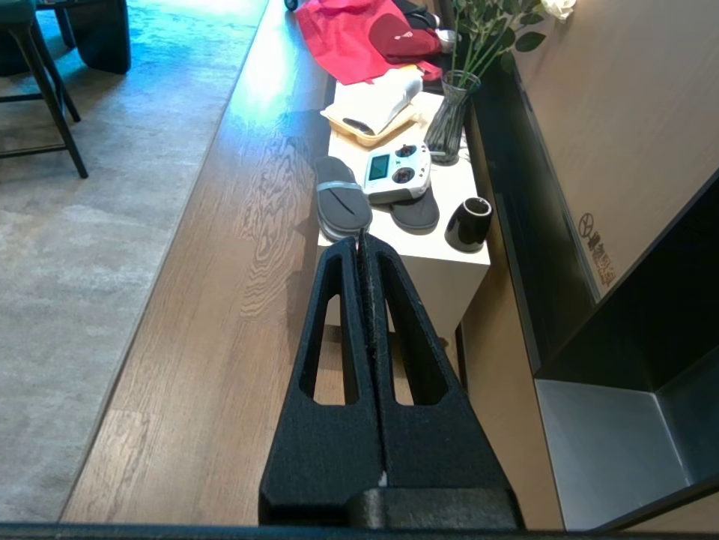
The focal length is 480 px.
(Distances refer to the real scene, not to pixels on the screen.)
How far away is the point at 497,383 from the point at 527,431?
17.2 centimetres

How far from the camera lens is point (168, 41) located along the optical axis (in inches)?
91.80

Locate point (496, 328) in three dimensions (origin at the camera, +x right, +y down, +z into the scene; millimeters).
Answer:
(312, 133, 1146)

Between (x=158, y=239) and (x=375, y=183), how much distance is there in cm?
78.0

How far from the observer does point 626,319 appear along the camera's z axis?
0.818 m

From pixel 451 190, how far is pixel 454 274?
237 millimetres

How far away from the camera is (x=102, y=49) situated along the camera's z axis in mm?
1986

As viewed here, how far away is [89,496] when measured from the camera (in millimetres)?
998

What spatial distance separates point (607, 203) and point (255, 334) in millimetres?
913

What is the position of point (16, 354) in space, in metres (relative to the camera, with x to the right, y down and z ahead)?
(-0.894, 0.220, 1.169)

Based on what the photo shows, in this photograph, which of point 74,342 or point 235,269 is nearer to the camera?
point 74,342

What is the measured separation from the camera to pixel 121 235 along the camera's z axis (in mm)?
1479

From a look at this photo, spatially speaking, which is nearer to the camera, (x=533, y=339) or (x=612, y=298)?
(x=612, y=298)

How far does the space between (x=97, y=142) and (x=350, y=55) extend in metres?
1.013

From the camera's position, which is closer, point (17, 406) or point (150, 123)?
point (17, 406)

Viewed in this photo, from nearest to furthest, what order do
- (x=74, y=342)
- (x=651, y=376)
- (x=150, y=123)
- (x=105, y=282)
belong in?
(x=651, y=376) → (x=74, y=342) → (x=105, y=282) → (x=150, y=123)

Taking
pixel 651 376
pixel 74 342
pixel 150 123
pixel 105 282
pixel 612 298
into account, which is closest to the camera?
pixel 612 298

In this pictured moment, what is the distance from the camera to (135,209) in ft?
5.122

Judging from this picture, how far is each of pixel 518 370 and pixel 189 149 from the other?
143.2 centimetres

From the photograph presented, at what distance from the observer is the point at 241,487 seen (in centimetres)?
106.2

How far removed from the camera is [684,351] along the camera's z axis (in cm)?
90.0

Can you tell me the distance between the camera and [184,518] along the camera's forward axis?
1.010 meters

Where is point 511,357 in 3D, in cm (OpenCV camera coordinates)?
(31.6, 18.3, 104.1)
